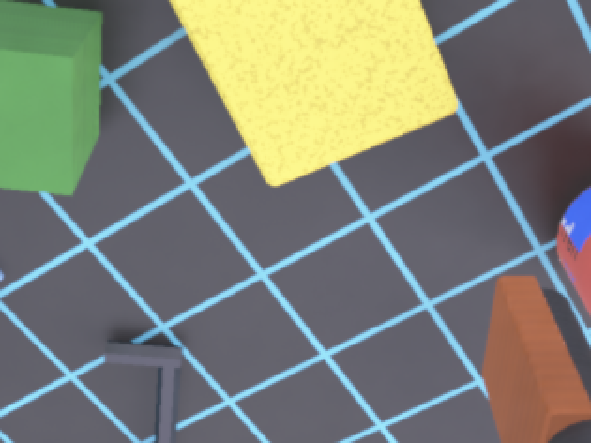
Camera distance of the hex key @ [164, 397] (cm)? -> 34.0 cm from the camera.
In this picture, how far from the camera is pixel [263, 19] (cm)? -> I'd estimate 24.2 cm.
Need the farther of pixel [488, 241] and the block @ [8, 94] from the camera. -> My answer is pixel [488, 241].
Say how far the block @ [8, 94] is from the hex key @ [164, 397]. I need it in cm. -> About 15.9 cm, straight-line.
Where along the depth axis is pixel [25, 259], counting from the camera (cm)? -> Roughly 31.3 cm.
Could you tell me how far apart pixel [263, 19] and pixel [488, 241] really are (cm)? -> That's roughly 13.1 cm.
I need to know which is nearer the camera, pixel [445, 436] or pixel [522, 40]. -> Pixel [522, 40] sits closer.
